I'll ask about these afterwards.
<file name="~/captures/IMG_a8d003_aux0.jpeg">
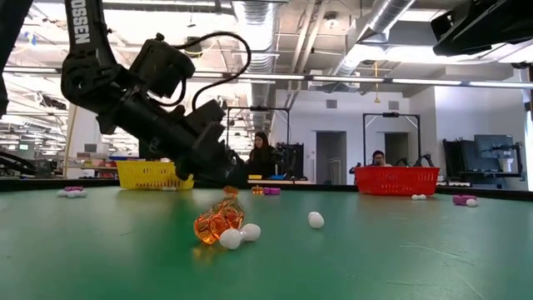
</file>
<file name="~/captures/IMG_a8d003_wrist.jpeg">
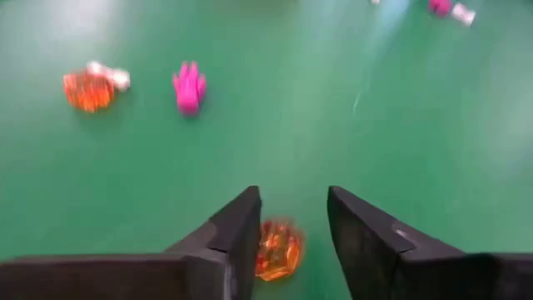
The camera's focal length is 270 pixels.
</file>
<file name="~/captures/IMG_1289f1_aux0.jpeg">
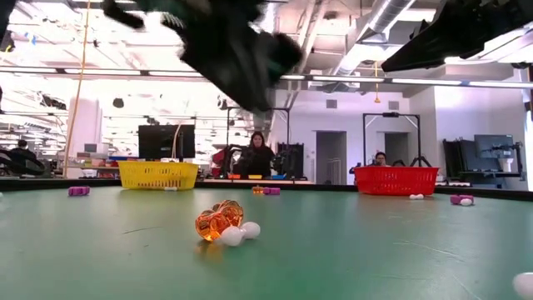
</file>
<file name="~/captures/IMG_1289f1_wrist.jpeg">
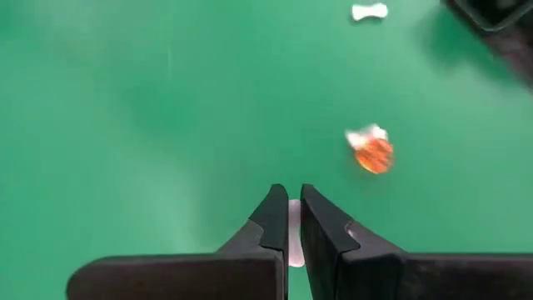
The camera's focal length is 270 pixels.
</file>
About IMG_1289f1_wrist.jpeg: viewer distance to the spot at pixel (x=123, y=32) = 21.0 cm
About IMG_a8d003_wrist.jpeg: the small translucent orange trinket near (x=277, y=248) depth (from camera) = 10.6 cm
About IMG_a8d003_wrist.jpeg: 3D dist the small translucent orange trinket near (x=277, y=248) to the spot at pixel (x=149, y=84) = 11.9 cm
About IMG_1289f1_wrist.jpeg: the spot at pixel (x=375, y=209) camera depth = 18.2 cm
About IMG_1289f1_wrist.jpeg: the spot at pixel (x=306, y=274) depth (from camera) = 17.6 cm
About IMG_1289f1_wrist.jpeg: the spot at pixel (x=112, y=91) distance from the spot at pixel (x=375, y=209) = 20.9 cm
